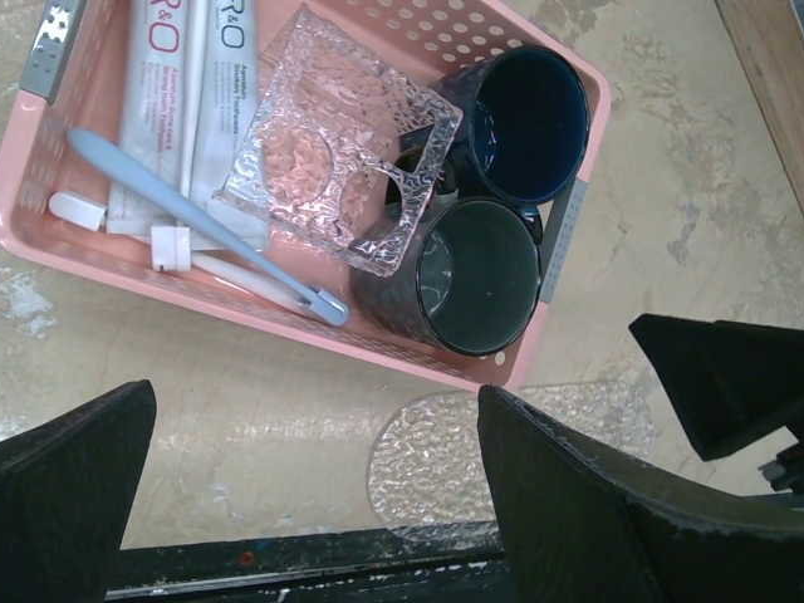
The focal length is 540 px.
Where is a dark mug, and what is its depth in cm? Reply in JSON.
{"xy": [454, 302], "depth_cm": 36.8}
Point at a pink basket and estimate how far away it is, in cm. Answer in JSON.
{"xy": [429, 34], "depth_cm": 33.8}
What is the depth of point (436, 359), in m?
0.378
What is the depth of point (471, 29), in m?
0.319
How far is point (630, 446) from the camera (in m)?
0.504
